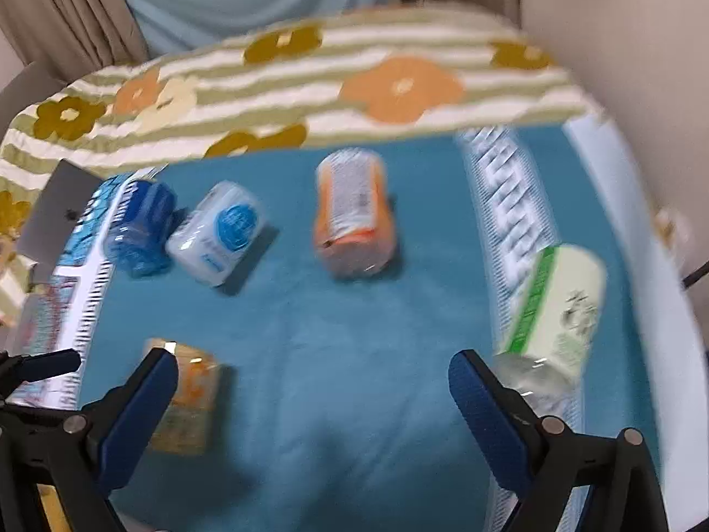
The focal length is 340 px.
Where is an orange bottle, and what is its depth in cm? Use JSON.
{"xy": [356, 237], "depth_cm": 21.9}
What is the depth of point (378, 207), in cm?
22.9
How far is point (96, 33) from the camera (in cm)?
100.7
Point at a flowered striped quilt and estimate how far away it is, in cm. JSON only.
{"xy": [386, 72], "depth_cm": 69.8}
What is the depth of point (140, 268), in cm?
31.0
